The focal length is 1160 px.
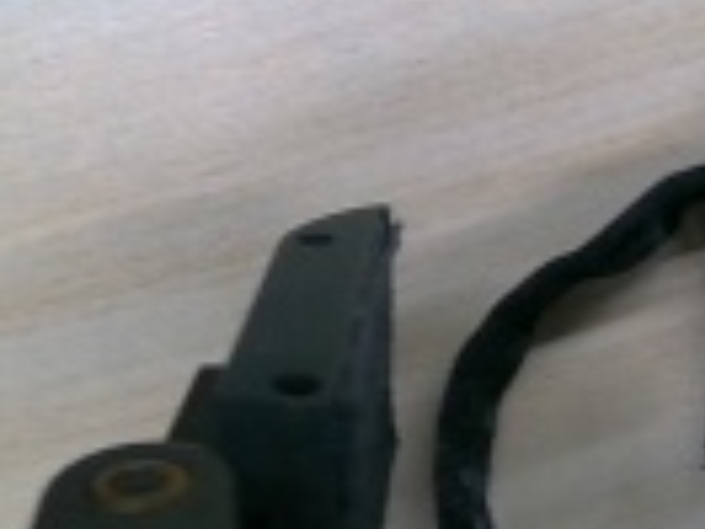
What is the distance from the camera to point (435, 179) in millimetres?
123

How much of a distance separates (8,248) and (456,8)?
0.054m

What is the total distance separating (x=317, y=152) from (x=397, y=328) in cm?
2.0

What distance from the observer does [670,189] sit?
0.118 m

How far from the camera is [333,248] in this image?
0.319ft

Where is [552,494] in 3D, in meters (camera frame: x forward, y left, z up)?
(0.122, -0.022, -0.025)

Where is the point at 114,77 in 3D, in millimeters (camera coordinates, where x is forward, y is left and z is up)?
(127, 25, 20)

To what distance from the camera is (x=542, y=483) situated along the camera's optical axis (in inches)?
4.81

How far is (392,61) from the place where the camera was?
0.124m

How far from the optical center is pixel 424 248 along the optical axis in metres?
0.124

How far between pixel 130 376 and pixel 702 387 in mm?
61

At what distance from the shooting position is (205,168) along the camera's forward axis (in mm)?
126

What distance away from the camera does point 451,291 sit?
0.404 ft

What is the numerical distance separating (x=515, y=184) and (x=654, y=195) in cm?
1.5

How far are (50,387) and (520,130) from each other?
0.057m

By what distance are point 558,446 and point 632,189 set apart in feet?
0.094

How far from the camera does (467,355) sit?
0.121 m

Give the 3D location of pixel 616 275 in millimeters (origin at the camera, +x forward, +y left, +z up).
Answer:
(122, -28, -1)
